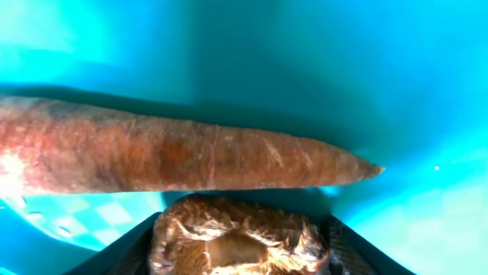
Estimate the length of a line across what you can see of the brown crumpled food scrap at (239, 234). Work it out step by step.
Actual size ≈ 5.5 cm
Edge pixels: (152, 234), (319, 234)
Apparent size = 319 − 152 = 167 px
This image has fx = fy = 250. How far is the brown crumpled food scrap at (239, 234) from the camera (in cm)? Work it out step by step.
Distance from the camera = focal length × actual size ÷ apparent size = 250 × 5.5 ÷ 167 = 8.2 cm
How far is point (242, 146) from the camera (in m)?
0.06
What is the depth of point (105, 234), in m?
0.11
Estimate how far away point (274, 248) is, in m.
0.08
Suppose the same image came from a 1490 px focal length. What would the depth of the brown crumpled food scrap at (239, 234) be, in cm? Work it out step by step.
Distance from the camera = focal length × actual size ÷ apparent size = 1490 × 5.5 ÷ 167 = 49.1 cm
